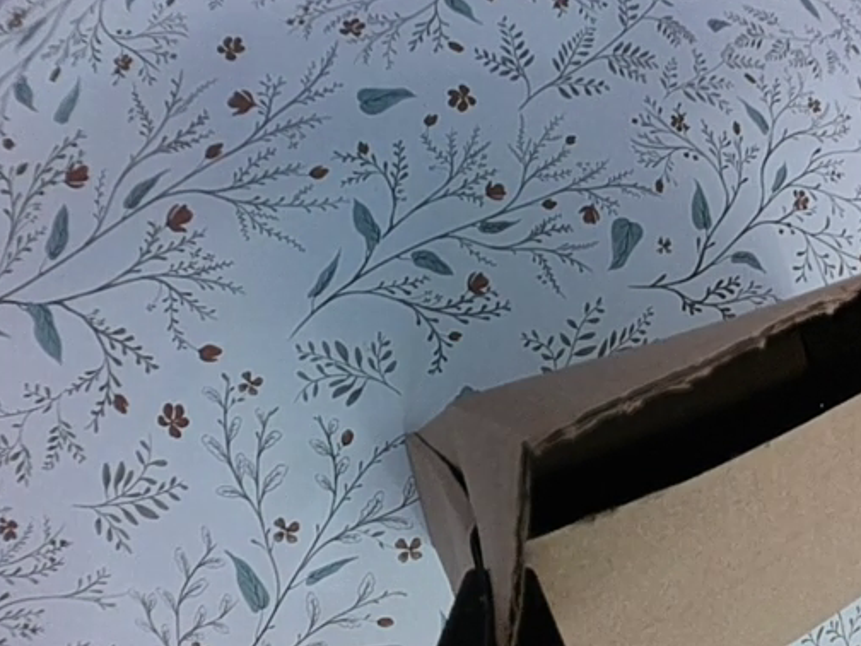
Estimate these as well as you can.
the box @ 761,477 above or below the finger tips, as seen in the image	above
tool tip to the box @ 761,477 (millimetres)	65
